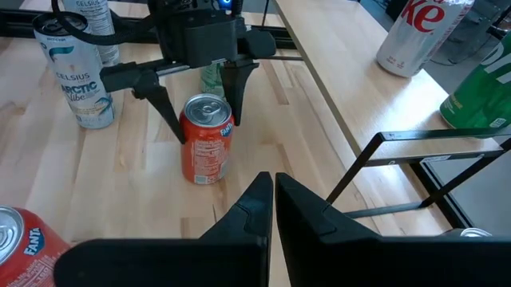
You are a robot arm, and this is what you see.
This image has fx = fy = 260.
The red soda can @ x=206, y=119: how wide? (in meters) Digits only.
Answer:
0.053
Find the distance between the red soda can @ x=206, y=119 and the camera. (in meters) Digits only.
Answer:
0.290
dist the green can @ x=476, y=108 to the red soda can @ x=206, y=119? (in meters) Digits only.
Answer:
0.297
